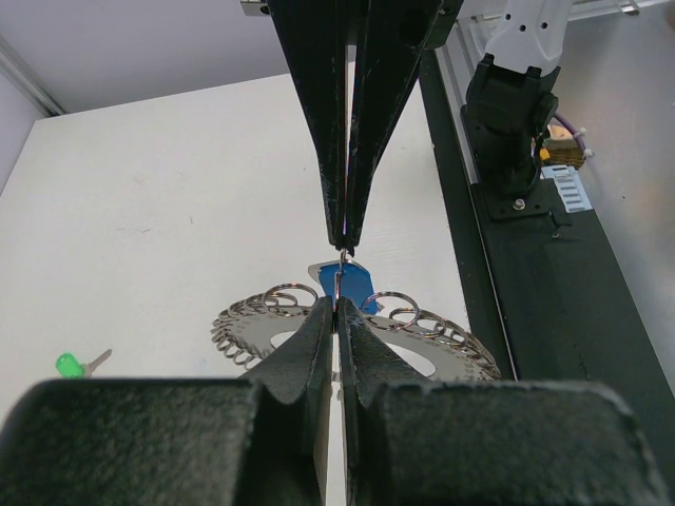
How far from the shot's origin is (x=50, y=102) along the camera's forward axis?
30.46 inches

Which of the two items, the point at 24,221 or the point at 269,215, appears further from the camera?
the point at 24,221

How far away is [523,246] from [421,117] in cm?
24.9

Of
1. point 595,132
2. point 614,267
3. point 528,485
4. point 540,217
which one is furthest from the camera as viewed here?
point 595,132

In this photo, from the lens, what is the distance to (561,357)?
0.407m

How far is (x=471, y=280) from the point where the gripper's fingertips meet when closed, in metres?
0.355

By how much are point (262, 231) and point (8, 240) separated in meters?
0.406

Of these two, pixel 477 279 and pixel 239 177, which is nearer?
pixel 477 279

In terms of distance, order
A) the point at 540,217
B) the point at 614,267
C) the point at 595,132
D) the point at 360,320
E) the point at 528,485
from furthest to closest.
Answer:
the point at 595,132, the point at 540,217, the point at 614,267, the point at 360,320, the point at 528,485

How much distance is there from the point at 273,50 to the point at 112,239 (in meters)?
0.421

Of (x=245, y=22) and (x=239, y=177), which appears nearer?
(x=239, y=177)

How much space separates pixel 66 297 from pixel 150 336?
0.152 m

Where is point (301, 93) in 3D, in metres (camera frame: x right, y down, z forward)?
(-0.011, -0.049, 0.121)

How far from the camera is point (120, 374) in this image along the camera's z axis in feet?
1.585

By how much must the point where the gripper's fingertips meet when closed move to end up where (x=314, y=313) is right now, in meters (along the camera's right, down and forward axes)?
(-0.006, -0.001, -0.023)

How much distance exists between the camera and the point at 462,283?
1.544 ft

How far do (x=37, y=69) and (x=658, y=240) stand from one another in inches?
38.90

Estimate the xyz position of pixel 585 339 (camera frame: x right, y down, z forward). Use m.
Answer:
(0.246, 0.081, 0.410)

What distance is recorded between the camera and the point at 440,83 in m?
0.631

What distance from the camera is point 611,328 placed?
412 millimetres

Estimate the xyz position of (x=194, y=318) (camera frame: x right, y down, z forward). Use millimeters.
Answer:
(-177, 72, 502)

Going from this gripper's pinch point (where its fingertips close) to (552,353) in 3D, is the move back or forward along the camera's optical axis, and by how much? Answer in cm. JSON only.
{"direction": "forward", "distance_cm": 26.1}

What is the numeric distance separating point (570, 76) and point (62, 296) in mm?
770

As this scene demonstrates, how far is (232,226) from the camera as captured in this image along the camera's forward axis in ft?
1.845

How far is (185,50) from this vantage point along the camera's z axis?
2.340 ft

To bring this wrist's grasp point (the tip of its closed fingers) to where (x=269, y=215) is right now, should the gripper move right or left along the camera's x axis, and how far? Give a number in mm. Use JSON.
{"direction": "left", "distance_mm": 93}

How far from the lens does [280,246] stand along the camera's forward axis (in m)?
0.533
